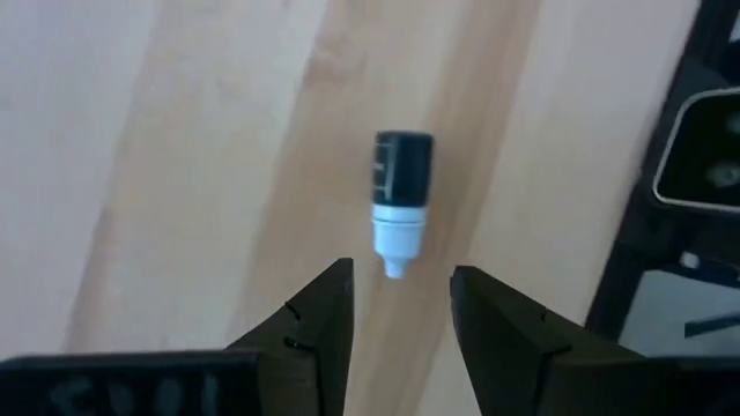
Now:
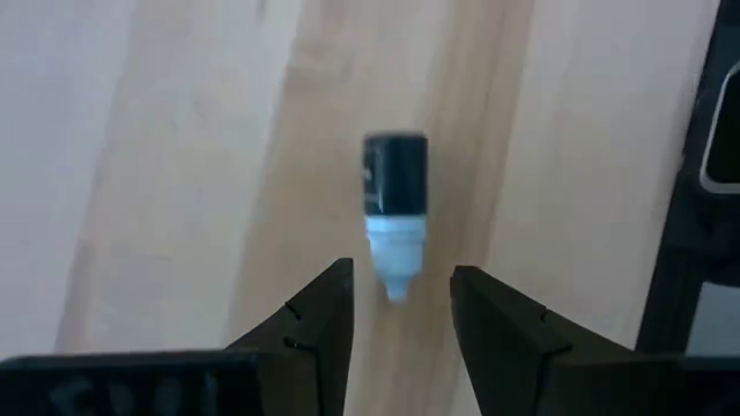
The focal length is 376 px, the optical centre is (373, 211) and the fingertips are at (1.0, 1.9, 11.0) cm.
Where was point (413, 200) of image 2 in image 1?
[417, 193]
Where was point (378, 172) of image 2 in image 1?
[389, 167]
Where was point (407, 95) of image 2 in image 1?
[417, 93]
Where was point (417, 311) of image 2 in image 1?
[413, 289]
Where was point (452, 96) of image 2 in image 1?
[457, 97]
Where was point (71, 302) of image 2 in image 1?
[89, 271]
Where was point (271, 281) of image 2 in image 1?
[281, 260]
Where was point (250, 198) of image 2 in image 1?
[266, 181]
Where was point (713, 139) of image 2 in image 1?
[667, 160]
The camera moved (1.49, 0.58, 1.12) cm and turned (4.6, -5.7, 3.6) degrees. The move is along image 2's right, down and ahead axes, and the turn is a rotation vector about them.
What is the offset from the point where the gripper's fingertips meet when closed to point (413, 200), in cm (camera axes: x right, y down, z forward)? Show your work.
Match in image 1: (417, 193)
Lens distortion: small
With the camera's turn undone = (417, 193) rotated by (-4.6, 5.7, -3.6) degrees = (455, 219)
Shift in x = 455 − 413 = 42 px
Pixels from centre = 455 − 373 = 82 px
Depth = (focal length × move right − pixels from centre × move ahead) / shift = (376 × 1.49 − 82 × 1.12) / 42 = (560.24 − 91.84) / 42 = 468.4 / 42 = 11.2 cm
Right of the camera = (x − centre x) × depth / focal length = (413 − 373) × 11.2 / 376 = 1.2 cm
Down from the camera = (y − centre y) × depth / focal length = (200 − 211) × 11.2 / 376 = -0.3 cm
From the fingertips = (right, down, depth) − fingertips = (1.2, -0.3, 11.2) − (1.0, 1.9, 11.0) = (0.2, -2.2, 0.2) cm
Between the fingers? no
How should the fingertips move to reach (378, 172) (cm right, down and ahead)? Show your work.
Match in image 1: (389, 167)
Lens distortion: small
With the camera's turn undone = (389, 167) rotated by (-4.6, 5.7, -3.6) degrees = (425, 195)
Shift in x = 425 − 378 = 47 px
Pixels from centre = 425 − 373 = 52 px
Depth = (focal length × move right − pixels from centre × move ahead) / shift = (376 × 1.49 − 52 × 1.12) / 47 = (560.24 − 58.24) / 47 = 502 / 47 = 10.7 cm
Right of the camera = (x − centre x) × depth / focal length = (378 − 373) × 10.7 / 376 = 0.1 cm
Down from the camera = (y − centre y) × depth / focal length = (172 − 211) × 10.7 / 376 = -1.1 cm
From the fingertips = (right, down, depth) − fingertips = (0.1, -1.1, 10.7) − (1.0, 1.9, 11.0) = (-0.9, -3.0, -0.3) cm
Between the fingers? no
